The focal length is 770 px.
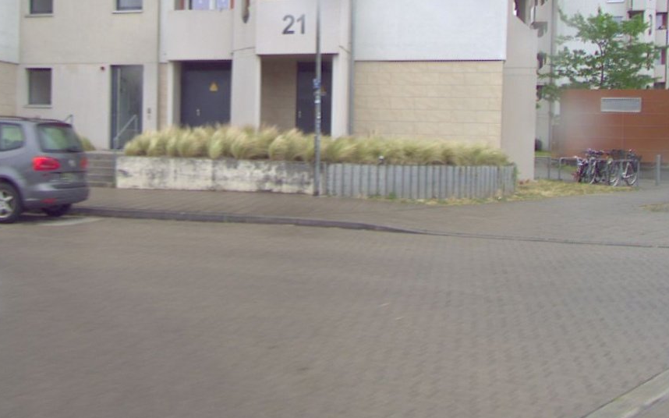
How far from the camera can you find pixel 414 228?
40.4ft

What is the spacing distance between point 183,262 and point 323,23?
11.2 m

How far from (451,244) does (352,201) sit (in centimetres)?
525

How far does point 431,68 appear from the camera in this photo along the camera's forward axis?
2002 centimetres

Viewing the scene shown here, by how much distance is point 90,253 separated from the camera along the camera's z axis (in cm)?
866

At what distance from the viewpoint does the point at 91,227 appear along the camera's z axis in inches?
435

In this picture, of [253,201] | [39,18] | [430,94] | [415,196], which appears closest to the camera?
[253,201]

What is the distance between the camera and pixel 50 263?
796 centimetres

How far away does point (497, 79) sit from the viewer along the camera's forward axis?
19.8m

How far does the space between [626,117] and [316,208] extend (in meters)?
29.2

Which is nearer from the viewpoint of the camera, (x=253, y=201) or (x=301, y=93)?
(x=253, y=201)

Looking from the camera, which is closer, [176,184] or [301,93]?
[176,184]

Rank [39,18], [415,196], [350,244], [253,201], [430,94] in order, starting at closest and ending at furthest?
[350,244] < [253,201] < [415,196] < [430,94] < [39,18]

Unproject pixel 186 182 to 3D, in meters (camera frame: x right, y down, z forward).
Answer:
(-3.36, -0.57, 17.29)

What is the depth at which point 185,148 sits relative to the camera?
57.0 ft

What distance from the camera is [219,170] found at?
17.1m

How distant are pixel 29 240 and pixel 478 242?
5961mm

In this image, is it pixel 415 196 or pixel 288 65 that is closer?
pixel 415 196

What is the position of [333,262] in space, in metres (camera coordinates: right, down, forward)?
(-0.03, 0.57, 8.76)

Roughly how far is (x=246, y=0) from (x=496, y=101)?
6885mm

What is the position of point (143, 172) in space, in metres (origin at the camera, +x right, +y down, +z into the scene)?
(-4.39, -0.79, 17.42)

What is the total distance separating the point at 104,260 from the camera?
8.26 metres

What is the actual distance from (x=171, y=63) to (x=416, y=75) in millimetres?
6490
